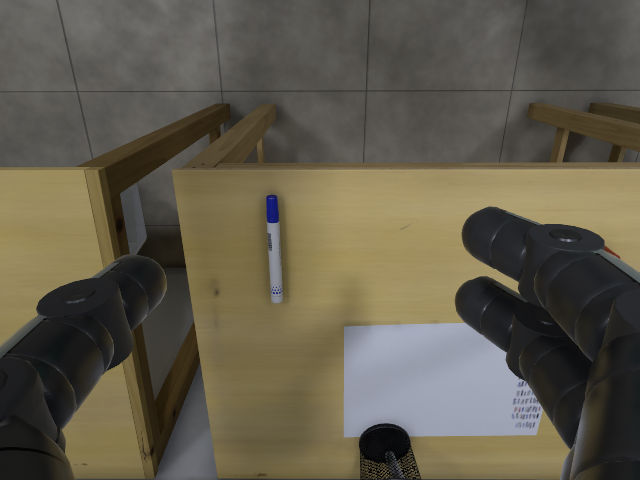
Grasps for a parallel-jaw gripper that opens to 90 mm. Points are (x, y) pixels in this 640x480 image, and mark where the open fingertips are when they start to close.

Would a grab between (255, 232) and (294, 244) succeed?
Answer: Yes

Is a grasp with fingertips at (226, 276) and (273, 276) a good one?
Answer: No

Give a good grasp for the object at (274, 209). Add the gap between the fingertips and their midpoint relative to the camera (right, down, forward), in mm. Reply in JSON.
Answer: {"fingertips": [[260, 249], [290, 248]], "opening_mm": 36, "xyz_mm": [-55, 11, 513]}

